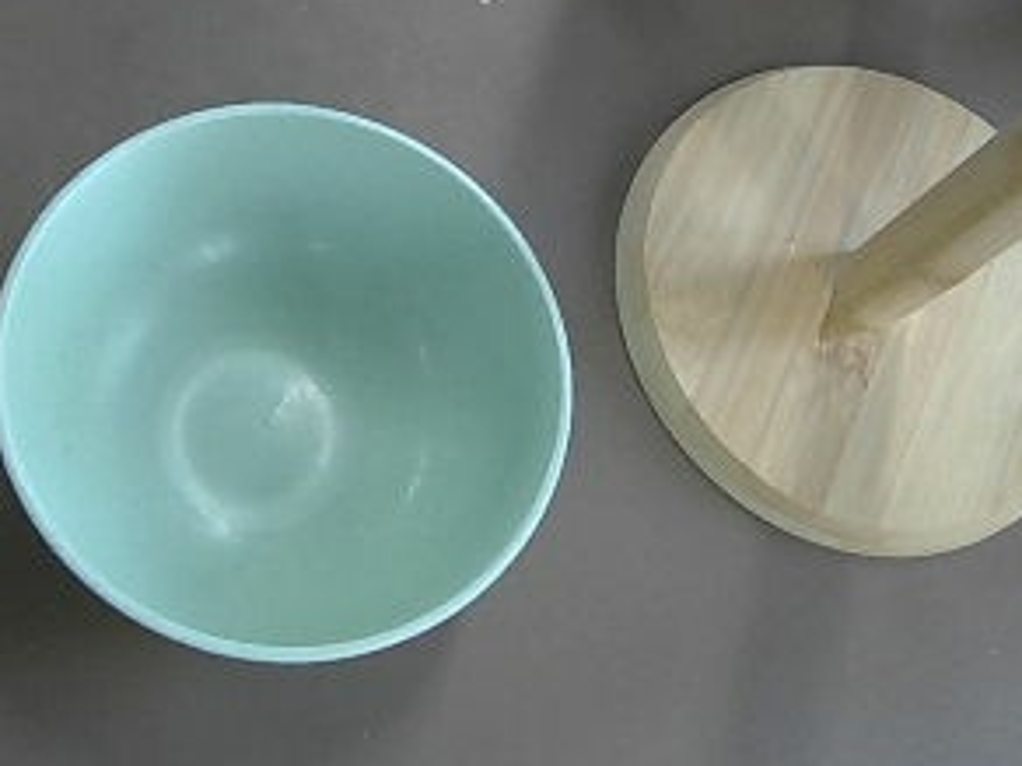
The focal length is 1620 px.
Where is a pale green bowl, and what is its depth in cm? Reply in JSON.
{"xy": [281, 369], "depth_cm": 41.7}
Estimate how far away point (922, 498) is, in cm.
44.9
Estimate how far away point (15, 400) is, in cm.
35.8
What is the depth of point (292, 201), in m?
0.408
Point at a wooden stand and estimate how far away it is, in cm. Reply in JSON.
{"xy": [855, 288], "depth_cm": 45.2}
